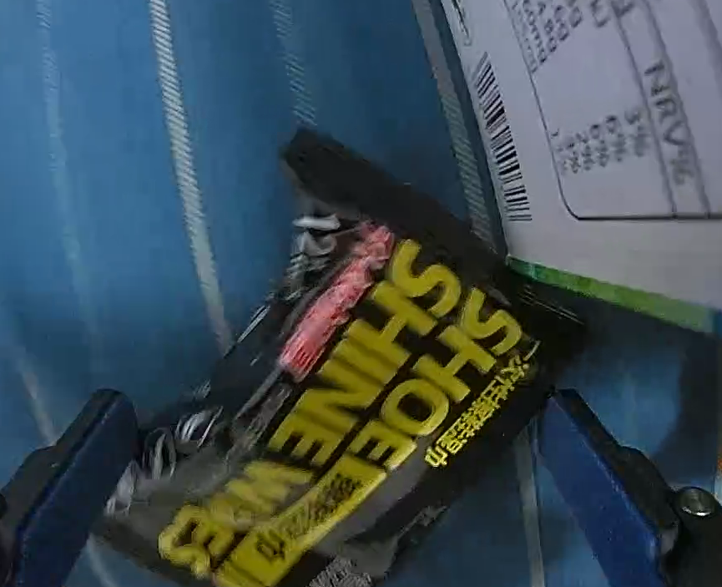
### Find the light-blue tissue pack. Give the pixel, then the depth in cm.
I'd need a view that shows the light-blue tissue pack, and this one doesn't.

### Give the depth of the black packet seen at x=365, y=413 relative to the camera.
About 10.2 centimetres.

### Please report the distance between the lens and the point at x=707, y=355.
About 11.6 centimetres.

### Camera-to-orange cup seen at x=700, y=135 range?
There isn't an orange cup in this view.

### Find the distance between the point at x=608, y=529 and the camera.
About 7.9 centimetres.

